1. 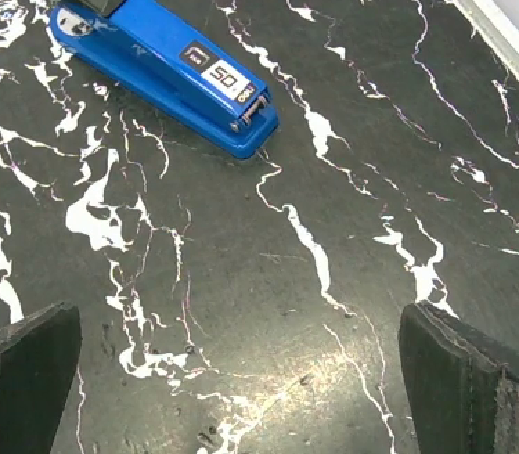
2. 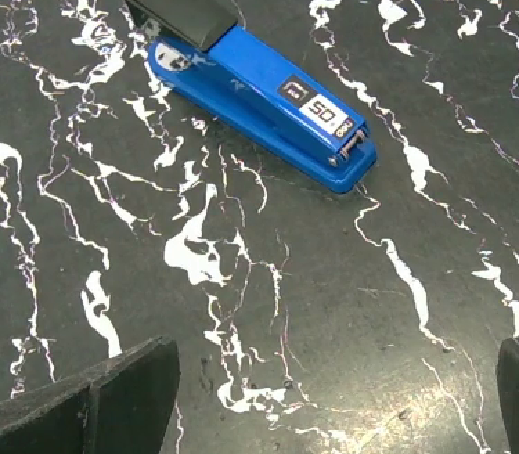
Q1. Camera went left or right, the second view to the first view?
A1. right

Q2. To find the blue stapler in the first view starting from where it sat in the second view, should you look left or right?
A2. left

